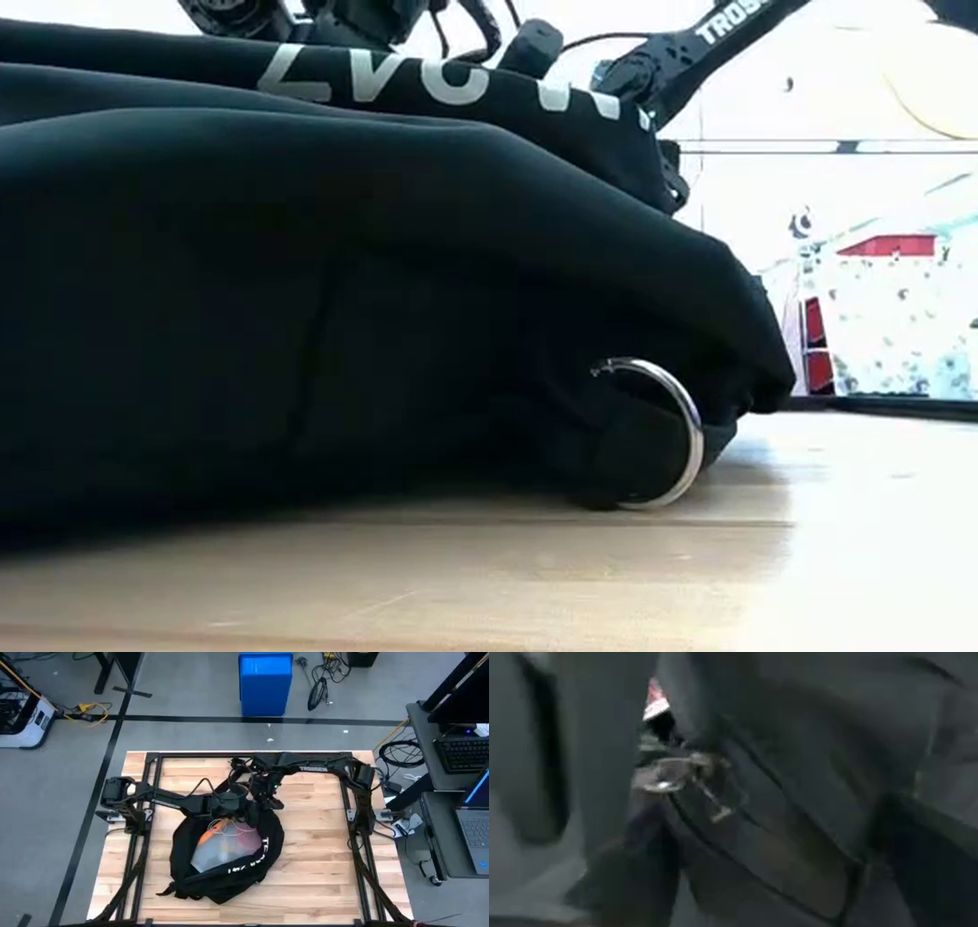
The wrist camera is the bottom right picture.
What's the lateral misalignment of the zipper near (688, 779) relative to the jaws?
A: left 2.1 centimetres B: right 2.1 centimetres

A

Determine the vertical component, in the gripper camera image, of the zipper near (688, 779)'s offset from the gripper's pointing line.

Up 1.4 centimetres.

how far away is the zipper near (688, 779) from the camera in this shot
A: 5.2 centimetres B: 16.3 centimetres C: 9.2 centimetres D: 3.0 centimetres

C

